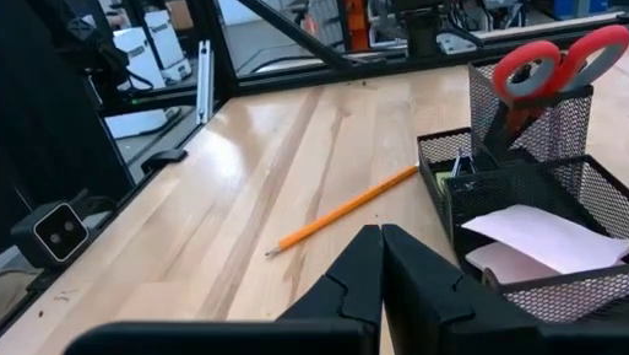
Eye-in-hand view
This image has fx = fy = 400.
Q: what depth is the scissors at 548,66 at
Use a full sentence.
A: The depth of the scissors at 548,66 is 23.6 centimeters.
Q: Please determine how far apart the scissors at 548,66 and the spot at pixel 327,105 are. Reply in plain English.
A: Straight-line distance, the scissors at 548,66 to the spot at pixel 327,105: 38.6 centimeters.
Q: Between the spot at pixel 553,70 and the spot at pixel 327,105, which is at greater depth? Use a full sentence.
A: As for the spot at pixel 553,70 and the spot at pixel 327,105, the farther away is the spot at pixel 327,105.
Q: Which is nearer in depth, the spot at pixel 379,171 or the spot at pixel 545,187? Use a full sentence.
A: Between the spot at pixel 379,171 and the spot at pixel 545,187, the one more in the foreground is the spot at pixel 545,187.
